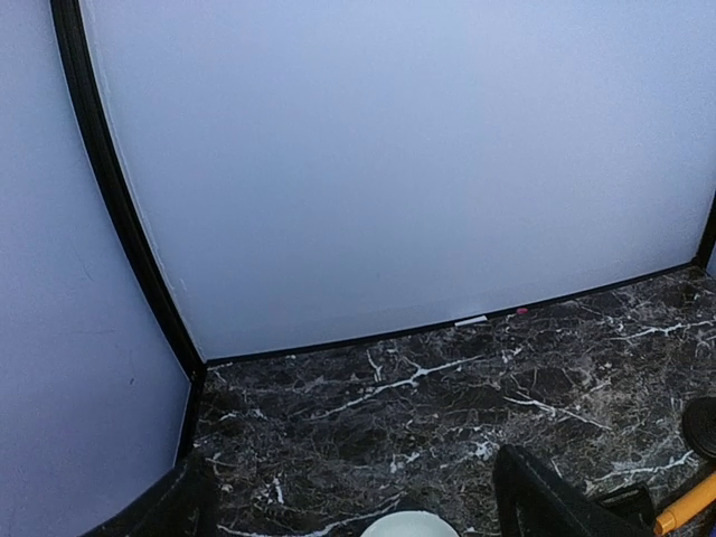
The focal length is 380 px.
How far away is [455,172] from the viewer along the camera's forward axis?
0.540m

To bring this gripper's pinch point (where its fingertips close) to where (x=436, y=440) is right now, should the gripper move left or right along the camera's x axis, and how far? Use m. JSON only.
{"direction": "right", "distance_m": 0.114}

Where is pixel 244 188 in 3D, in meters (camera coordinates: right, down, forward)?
(-0.147, -0.115, 0.521)

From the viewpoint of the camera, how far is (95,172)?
1.466ft

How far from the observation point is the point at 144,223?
52.6cm

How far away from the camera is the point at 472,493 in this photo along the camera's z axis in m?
0.389

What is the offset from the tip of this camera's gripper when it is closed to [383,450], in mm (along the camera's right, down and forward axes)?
(42, 181, 371)

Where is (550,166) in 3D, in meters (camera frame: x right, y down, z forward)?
(0.326, -0.167, 0.546)

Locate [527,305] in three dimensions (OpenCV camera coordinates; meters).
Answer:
(0.342, 0.069, 0.681)

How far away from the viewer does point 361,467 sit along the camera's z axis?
44.6 centimetres

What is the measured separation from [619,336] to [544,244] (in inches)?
8.50

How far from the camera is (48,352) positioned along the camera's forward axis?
0.311 meters

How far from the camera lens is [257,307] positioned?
0.625 m

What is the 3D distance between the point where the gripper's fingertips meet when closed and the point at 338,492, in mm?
393

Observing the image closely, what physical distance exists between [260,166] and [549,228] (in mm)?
488

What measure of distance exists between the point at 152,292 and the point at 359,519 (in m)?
0.452

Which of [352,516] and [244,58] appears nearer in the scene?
[352,516]

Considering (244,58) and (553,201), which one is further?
(553,201)

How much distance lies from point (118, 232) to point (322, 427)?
1.353 ft

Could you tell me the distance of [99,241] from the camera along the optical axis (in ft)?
1.485

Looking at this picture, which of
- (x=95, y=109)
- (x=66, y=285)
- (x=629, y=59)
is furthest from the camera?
(x=629, y=59)

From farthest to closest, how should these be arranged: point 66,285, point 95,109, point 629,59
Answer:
point 629,59 → point 95,109 → point 66,285

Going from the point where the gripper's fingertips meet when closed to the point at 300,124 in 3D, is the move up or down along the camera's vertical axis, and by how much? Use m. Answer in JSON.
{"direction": "up", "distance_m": 0.247}

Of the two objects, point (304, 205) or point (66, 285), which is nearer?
point (66, 285)

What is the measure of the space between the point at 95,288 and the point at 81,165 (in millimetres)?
168

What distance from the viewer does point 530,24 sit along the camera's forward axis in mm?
429

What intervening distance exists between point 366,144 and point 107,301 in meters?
0.416
